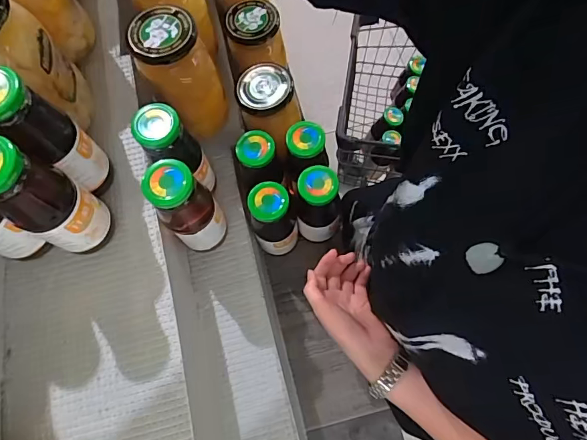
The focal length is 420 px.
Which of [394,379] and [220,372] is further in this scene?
[220,372]

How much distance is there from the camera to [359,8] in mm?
316

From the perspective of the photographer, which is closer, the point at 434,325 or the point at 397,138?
the point at 434,325

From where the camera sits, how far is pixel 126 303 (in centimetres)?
43.7

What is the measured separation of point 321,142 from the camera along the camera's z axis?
1.663 feet

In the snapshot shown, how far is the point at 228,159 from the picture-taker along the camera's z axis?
0.601m

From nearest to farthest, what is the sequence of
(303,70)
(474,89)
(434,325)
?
(474,89) → (434,325) → (303,70)

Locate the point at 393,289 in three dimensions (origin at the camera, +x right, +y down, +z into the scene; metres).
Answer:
(0.098, 0.068, 0.410)

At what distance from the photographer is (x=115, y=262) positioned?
0.453 m

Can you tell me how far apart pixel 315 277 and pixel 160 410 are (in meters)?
0.217

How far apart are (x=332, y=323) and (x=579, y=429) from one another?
0.247m

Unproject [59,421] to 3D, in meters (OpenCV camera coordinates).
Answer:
(-0.224, 0.193, 0.402)

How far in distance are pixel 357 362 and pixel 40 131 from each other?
0.374 meters

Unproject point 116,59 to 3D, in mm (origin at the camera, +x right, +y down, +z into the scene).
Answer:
(-228, -207, 543)

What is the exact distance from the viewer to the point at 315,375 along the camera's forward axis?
585 millimetres

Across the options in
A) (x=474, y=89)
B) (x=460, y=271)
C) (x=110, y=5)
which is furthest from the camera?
(x=110, y=5)

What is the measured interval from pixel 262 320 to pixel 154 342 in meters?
0.140

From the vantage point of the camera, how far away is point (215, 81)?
1.773 ft

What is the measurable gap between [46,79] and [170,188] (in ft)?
0.547

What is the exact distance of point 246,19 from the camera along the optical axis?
590mm

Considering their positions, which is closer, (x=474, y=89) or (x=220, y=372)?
(x=474, y=89)

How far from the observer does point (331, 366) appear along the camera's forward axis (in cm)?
58.7

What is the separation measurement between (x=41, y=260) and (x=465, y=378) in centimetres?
43.0
